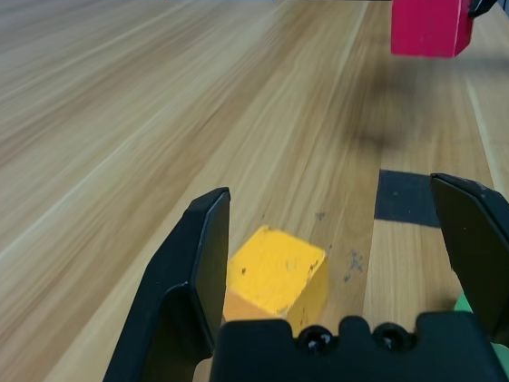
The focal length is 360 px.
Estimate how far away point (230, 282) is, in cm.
15.2
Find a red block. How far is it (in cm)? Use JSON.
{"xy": [430, 20], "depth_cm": 21.6}
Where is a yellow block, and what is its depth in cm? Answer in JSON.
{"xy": [278, 277], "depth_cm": 15.4}
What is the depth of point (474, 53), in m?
0.442
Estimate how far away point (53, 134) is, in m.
0.321
